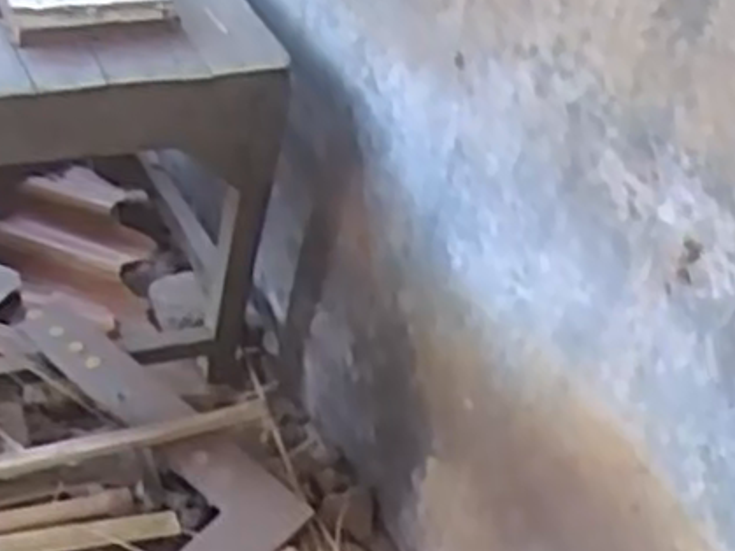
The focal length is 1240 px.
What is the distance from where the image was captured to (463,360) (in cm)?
110.8

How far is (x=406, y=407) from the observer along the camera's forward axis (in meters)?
1.220

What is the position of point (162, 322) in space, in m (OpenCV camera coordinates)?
(-0.242, 0.055, 1.455)

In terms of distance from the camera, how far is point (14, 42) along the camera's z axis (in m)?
1.075

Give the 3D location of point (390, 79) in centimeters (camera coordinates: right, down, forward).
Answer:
(2.0, -17.3, 110.7)

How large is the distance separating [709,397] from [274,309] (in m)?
0.653

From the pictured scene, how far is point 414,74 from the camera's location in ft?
3.503

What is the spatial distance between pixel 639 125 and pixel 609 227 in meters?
0.077

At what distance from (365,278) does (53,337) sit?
348 mm

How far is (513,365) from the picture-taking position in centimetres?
104.4

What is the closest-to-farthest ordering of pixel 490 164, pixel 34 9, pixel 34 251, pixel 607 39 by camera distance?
pixel 607 39, pixel 490 164, pixel 34 9, pixel 34 251

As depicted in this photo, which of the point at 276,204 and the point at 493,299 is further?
the point at 276,204

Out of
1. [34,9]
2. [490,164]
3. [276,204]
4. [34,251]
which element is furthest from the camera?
[34,251]

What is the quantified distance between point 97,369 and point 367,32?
459mm

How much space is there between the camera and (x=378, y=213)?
1170 mm

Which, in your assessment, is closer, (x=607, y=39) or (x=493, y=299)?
(x=607, y=39)

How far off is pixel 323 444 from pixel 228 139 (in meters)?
0.389

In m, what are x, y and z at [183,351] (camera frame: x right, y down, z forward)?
(-0.205, 0.085, 1.374)

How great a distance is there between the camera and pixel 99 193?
1.522 metres

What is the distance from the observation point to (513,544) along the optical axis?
1.085m

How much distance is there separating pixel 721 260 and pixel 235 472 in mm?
580

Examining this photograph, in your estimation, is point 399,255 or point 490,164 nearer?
point 490,164

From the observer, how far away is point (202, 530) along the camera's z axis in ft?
3.923
